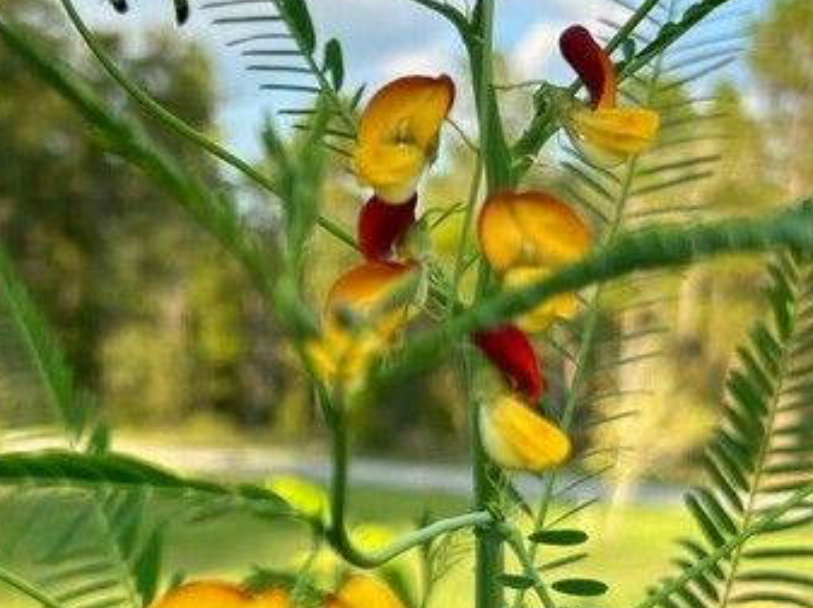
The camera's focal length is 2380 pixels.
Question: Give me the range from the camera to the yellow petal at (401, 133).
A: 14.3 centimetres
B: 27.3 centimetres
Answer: B

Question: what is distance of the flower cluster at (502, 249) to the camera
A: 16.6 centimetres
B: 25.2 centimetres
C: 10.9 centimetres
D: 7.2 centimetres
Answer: B

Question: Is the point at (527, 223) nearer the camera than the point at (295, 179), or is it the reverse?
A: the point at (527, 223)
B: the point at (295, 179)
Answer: B

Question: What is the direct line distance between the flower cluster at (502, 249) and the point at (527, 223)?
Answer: 0.4 centimetres

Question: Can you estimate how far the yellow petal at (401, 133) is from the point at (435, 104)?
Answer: 0.5 centimetres

